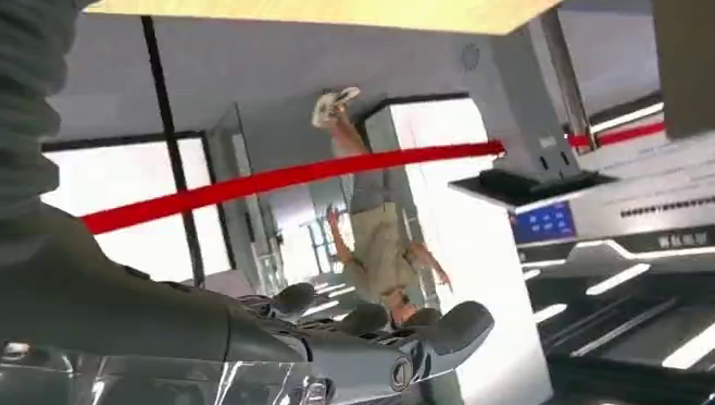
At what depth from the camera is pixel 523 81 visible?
1.446m

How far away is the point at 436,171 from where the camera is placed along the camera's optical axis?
344.0 centimetres

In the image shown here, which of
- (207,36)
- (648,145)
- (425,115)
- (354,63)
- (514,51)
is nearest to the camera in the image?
(514,51)

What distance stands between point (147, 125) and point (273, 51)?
114.8 cm

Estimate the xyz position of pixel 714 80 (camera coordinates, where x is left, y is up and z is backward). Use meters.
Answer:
(-0.185, 0.064, -0.234)

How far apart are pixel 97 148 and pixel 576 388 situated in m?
3.831

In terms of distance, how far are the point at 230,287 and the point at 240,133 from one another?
7.123ft

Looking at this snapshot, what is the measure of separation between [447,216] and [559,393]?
1.664m

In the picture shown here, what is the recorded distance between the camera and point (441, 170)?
3451 mm

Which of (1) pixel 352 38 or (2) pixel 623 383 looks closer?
(1) pixel 352 38

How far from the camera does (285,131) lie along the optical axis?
12.023 feet

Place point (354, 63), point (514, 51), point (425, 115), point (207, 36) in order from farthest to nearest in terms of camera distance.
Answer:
point (425, 115)
point (354, 63)
point (207, 36)
point (514, 51)

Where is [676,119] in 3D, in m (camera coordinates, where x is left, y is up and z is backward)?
(-0.177, 0.046, -0.251)

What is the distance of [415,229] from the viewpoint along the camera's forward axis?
11.176 feet

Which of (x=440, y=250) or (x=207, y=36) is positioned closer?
(x=207, y=36)

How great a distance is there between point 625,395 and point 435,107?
2.533m

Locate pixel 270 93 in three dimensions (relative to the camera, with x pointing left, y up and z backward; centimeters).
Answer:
(53.7, 67.6, -292.6)

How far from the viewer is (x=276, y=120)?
3.446 meters

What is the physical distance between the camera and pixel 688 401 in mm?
2944

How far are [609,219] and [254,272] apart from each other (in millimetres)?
5388

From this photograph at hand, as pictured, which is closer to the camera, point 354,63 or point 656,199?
point 354,63

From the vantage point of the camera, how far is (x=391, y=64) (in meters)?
2.883

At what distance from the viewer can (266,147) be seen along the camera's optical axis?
3610 millimetres
